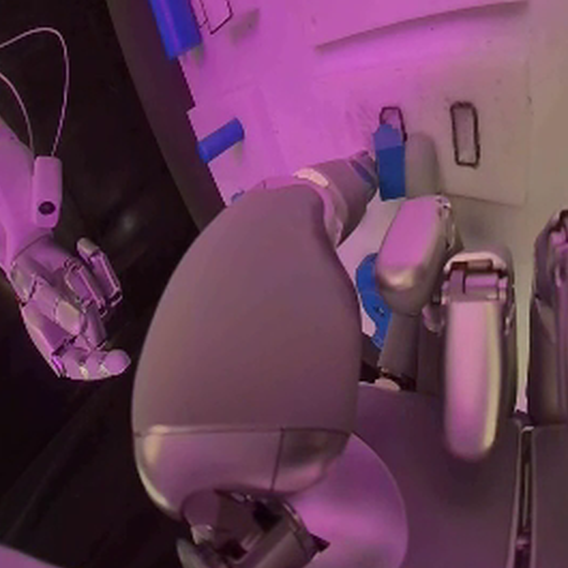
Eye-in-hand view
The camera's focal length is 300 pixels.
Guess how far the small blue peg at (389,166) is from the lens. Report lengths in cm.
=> 12.1
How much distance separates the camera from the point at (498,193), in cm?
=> 10.1
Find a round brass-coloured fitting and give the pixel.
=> Can't see any round brass-coloured fitting
